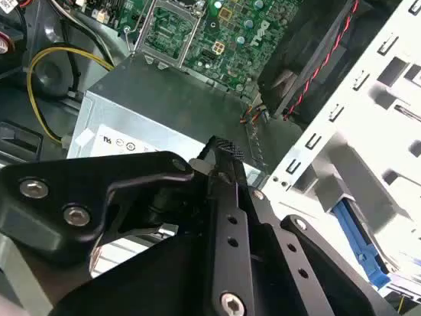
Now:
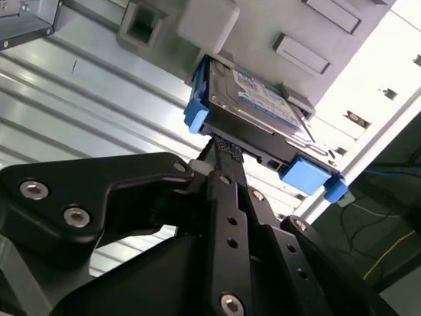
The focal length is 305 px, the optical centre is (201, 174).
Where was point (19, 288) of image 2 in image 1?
on the gripper
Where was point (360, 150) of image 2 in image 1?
out of view
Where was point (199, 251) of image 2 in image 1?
on the gripper
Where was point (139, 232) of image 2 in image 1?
on the gripper
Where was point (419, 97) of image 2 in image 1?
out of view
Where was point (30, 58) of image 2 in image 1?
hidden
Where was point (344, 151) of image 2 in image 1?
out of view
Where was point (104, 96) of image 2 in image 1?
hidden
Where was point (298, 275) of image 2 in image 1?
on the gripper
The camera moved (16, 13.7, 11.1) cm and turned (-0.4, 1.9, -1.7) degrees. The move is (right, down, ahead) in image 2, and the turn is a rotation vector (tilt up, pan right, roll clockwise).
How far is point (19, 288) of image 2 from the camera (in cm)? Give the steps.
Match in image 1: it moves with the camera, so can't triangulate
Depth ≈ 6.8 cm
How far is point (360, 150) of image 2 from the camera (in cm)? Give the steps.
Match in image 1: out of view, so can't triangulate
Depth ≈ 36.6 cm
